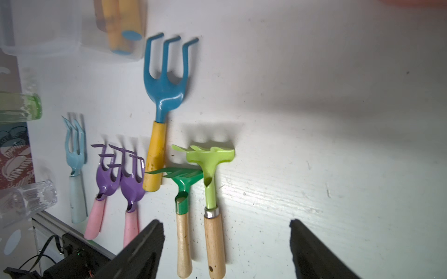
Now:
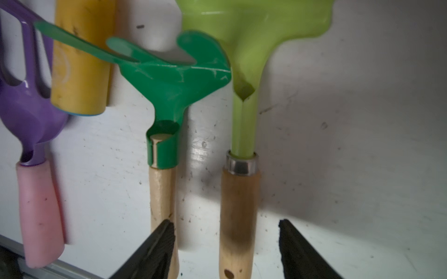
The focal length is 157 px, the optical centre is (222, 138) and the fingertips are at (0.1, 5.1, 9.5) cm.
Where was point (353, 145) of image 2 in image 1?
[258, 202]
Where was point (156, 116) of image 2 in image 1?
[179, 189]
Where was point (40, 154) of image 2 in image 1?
[134, 206]
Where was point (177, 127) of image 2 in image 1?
[187, 194]
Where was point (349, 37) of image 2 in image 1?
[244, 159]
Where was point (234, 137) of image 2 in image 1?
[206, 200]
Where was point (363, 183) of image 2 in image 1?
[269, 221]
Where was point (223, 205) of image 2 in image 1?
[206, 231]
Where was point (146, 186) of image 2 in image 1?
[175, 222]
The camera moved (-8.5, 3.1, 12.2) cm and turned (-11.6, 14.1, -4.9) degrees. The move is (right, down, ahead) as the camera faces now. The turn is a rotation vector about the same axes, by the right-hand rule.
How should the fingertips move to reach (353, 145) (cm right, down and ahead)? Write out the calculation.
Match in image 1: (258, 202)
Lens distortion: small
Without the rotation = (258, 202) rotated by (11.6, -14.1, 4.9) degrees = (214, 167)
Shift in x = 214 - 353 = -139 px
Pixels from centre = 214 - 222 = -8 px
Depth = (focal length * move right - pixels from centre * move ahead) / shift = (157 * (-8.5) - (-8) * 12.2) / (-139) = (-1334.5 - (-97.6)) / (-139) = -1236.9 / (-139) = 8.9 cm
Right of the camera = (x - centre x) * depth / focal length = (353 - 222) * 8.9 / 157 = 7.4 cm
Down from the camera = (y - centre y) * depth / focal length = (145 - 138) * 8.9 / 157 = 0.4 cm
From the fingertips = (right, down, depth) - fingertips = (7.4, 0.4, 8.9) - (0.1, 5.1, 9.5) = (7.3, -4.7, -0.6) cm
Between the fingers? no
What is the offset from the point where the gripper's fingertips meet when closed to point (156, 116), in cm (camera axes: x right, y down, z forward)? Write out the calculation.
Match in image 1: (179, 189)
Lens distortion: small, but non-square pixels can throw off triangulation
Estimated depth ~ 9.9 cm
Right of the camera = (x - centre x) * depth / focal length = (156 - 222) * 9.9 / 157 = -4.2 cm
Down from the camera = (y - centre y) * depth / focal length = (116 - 138) * 9.9 / 157 = -1.4 cm
From the fingertips = (right, down, depth) - fingertips = (-4.2, -1.4, 9.9) - (0.1, 5.1, 9.5) = (-4.3, -6.5, 0.4) cm
Between the fingers? no
